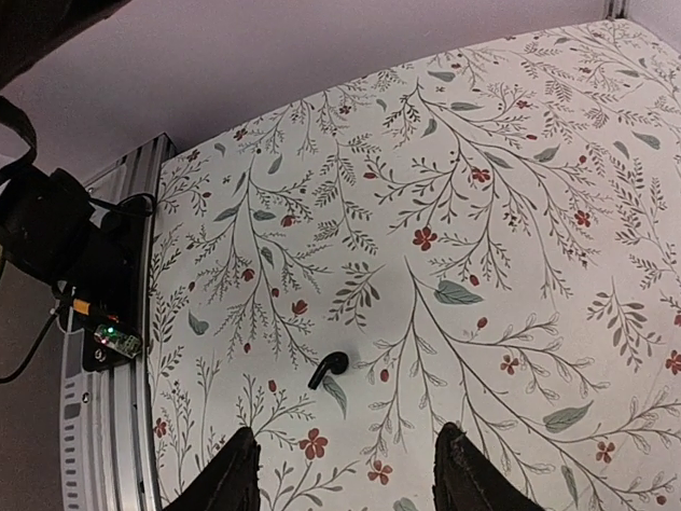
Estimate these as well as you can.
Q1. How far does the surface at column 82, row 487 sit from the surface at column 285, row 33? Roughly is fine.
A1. 53 cm

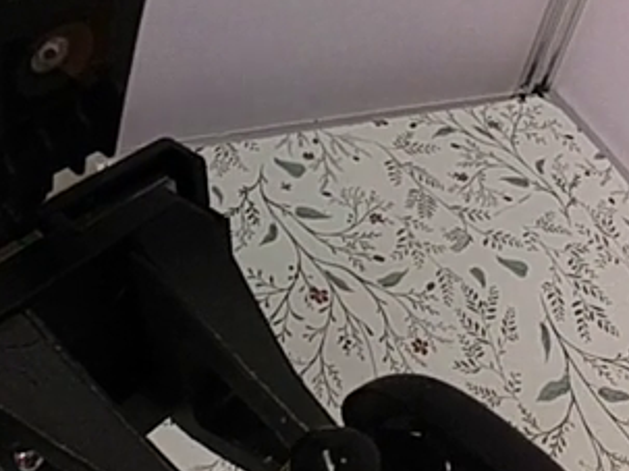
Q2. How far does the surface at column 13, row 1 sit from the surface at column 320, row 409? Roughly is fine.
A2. 9 cm

